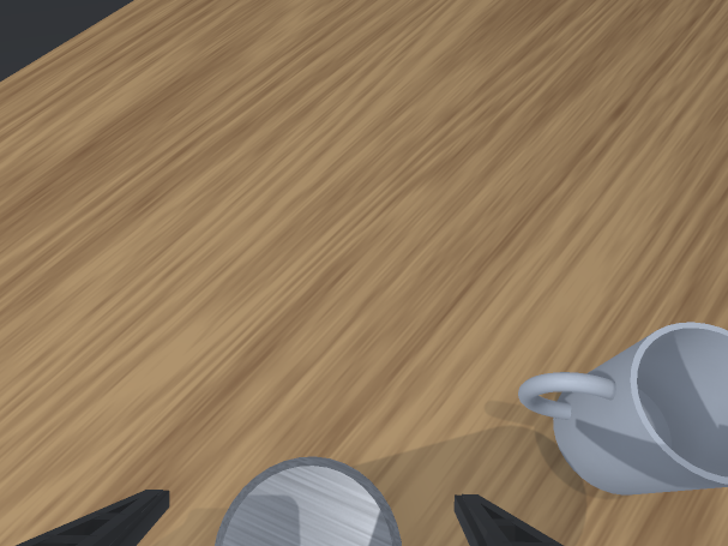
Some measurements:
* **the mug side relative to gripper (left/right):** Right.
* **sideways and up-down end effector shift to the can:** 0.7 centimetres left and 3.9 centimetres down.
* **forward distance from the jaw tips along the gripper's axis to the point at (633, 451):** 11.3 centimetres.
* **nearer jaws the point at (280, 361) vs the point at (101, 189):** The point at (280, 361).
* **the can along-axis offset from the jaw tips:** 6.7 centimetres.
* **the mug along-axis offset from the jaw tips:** 17.8 centimetres.
